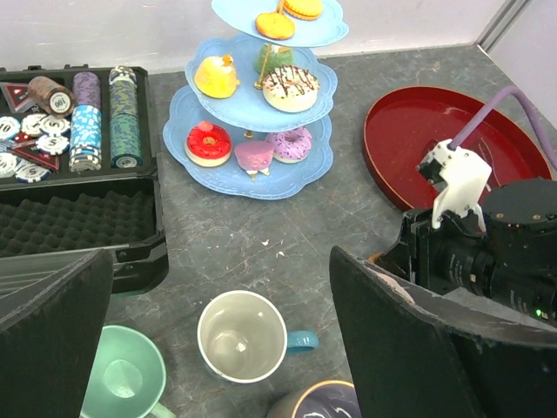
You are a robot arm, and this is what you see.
To get to the spot where the tiered stand at (242, 113) is, the orange pastry at (276, 26) should go, by the camera's axes, 1 in to the left, 3 in down and 3 in forward.
The vertical direction in the picture that takes the white-and-blue mug at (244, 339) to the tiered stand at (242, 113) is up.
